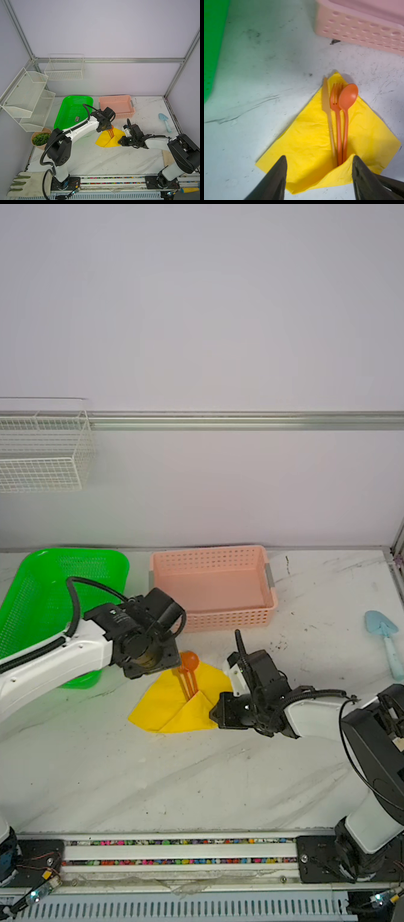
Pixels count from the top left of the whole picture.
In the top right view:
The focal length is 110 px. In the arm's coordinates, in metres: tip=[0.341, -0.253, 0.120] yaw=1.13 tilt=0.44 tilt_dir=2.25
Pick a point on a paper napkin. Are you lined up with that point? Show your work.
Paper napkin: pixel (310, 138)
Where the gripper would land: (307, 126)
Offset right in the image ≈ 0.005 m
Offset up in the image ≈ -0.021 m
Image right, in the arm's axes = (cos(yaw), sin(yaw)) = (cos(1.13), sin(1.13)) = (0.427, 0.904)
Image up, in the arm's axes = (-sin(yaw), cos(yaw)) = (-0.904, 0.427)
Move = offset right × image right + offset up × image up = 0.005 × (0.427, 0.904) + (-0.021) × (-0.904, 0.427) = (0.021, -0.004) m
Goal = tip + move = (0.341, -0.253) + (0.021, -0.004) = (0.362, -0.257) m
Distance to move = √(0.021² + (-0.004)²) = 0.021 m
Lined up (within 0.02 m)? 0.021 ≥ 0.02, so no
